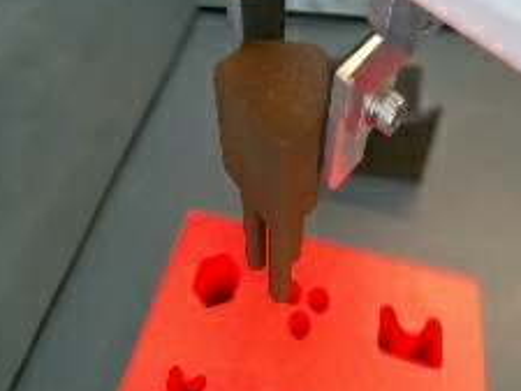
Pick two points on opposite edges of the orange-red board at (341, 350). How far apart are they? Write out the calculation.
True size ≈ 23.6 cm
Endpoints: (135, 350), (482, 350)
Size in pixels = 482 - 135 = 347 px
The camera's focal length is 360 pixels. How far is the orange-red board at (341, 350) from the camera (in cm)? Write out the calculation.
Depth = focal length · true size / size in pixels = 360 · 23.6 / 347 = 24.5 cm
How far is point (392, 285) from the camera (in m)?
0.266
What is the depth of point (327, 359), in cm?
24.2
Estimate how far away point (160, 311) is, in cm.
26.5
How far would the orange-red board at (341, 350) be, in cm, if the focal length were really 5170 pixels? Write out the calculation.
Depth = focal length · true size / size in pixels = 5170 · 23.6 / 347 = 351.6 cm
